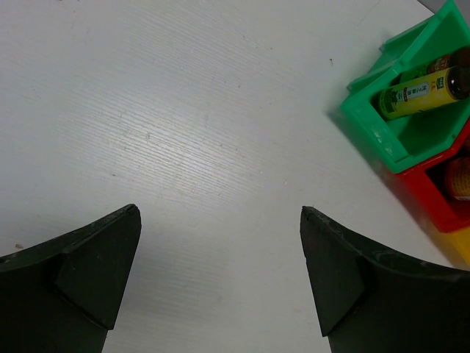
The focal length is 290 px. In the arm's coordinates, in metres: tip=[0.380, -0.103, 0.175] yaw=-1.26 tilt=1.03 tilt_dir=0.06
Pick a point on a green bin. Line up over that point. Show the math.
Green bin: at (416, 45)
Where the gripper would land: (165, 208)
Error right in the image ≈ 0.260 m
Error up in the image ≈ 0.183 m
Image right, in the arm's axes = (cos(yaw), sin(yaw)) = (cos(-1.26), sin(-1.26)) = (0.306, -0.952)
Image up, in the arm's axes = (-sin(yaw), cos(yaw)) = (0.952, 0.306)
Move = error right × image right + error up × image up = 0.260 × (0.306, -0.952) + 0.183 × (0.952, 0.306) = (0.254, -0.192) m
Goal = tip + move = (0.380, -0.103) + (0.254, -0.192) = (0.634, -0.295) m
Distance to move = √(0.254² + (-0.192)²) = 0.318 m
Already lined up (within 0.02 m)? 0.318 ≥ 0.02, so no
